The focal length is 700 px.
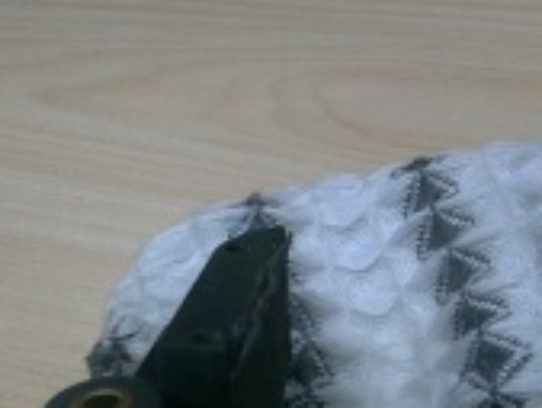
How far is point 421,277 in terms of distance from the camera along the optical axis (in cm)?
9.8

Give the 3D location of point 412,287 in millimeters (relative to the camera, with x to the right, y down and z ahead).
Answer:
(20, 12, 98)

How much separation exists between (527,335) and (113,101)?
0.549 feet

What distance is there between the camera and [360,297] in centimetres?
10.0

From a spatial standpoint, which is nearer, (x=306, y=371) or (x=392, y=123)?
(x=306, y=371)

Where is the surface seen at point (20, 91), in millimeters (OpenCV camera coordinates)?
(-78, -35, 237)

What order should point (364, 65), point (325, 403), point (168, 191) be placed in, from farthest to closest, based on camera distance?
point (364, 65) > point (168, 191) > point (325, 403)

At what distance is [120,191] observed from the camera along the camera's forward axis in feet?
0.637

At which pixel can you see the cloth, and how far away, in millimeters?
(434, 332), 91 millimeters

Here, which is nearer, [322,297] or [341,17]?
[322,297]

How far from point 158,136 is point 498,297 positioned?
0.446 ft

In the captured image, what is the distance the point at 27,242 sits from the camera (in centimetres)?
18.8

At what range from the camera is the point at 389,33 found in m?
0.222

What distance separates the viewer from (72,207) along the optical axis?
193mm

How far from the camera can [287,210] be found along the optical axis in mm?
126

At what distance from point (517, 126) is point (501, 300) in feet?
0.342

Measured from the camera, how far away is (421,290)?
3.81 inches

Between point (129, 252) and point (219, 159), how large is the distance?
3.6cm
